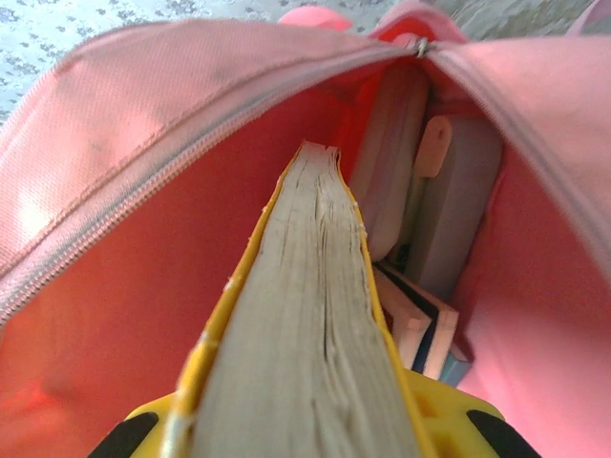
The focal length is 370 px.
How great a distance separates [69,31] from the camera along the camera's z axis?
605 millimetres

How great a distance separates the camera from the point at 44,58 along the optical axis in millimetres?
656

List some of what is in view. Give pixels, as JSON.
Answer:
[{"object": "book", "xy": [305, 315]}]

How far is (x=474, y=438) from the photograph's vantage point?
0.180ft

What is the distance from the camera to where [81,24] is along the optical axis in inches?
23.37

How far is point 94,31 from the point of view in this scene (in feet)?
1.983

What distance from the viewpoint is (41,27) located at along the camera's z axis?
1.967 ft
